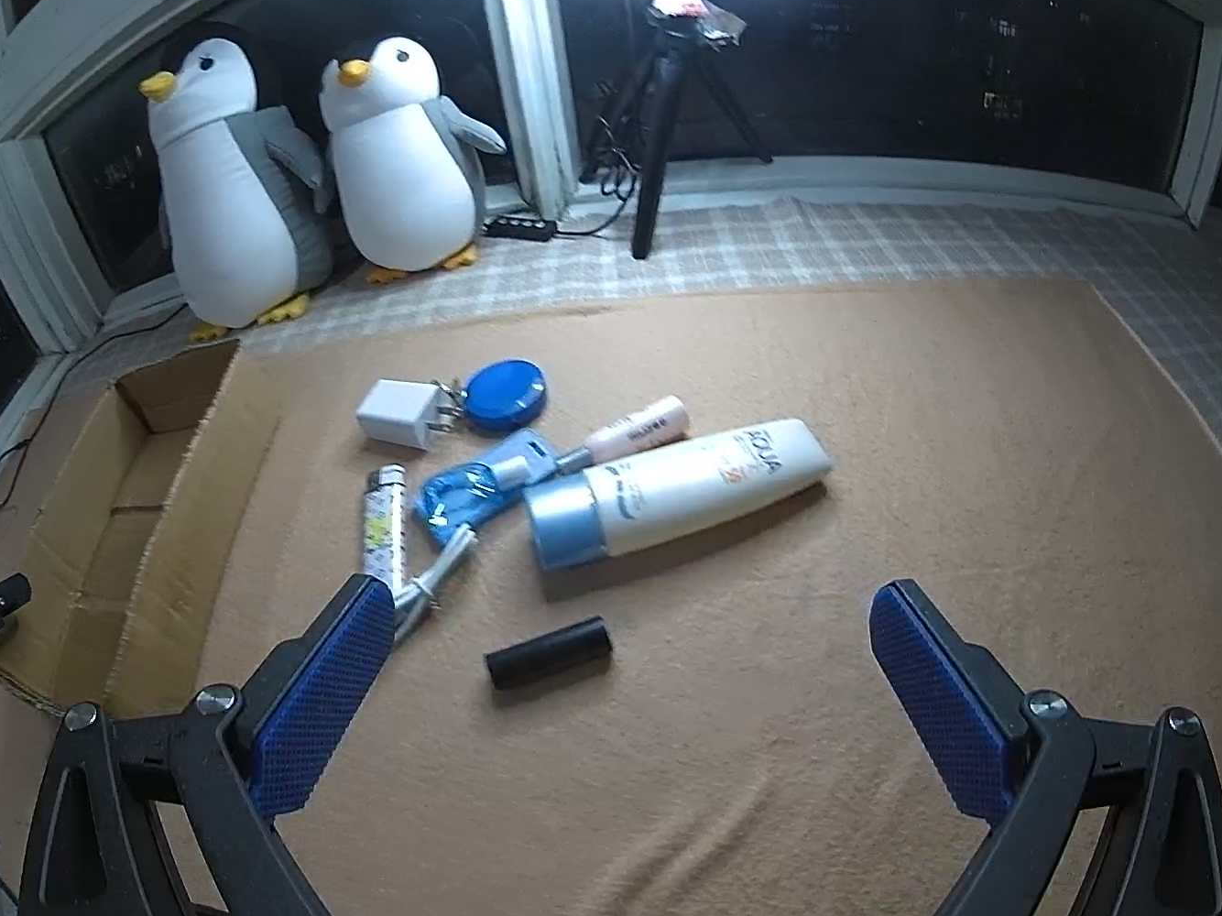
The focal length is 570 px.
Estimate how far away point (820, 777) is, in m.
0.18
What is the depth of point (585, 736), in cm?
20.0
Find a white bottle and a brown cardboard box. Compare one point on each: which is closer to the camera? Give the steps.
White bottle: pixel (639, 502), depth ≈ 24.5 cm
Brown cardboard box: pixel (192, 407), depth ≈ 33.8 cm
Depths: 24.5 < 33.8
Closer to the camera: white bottle
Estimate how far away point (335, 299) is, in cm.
46.0
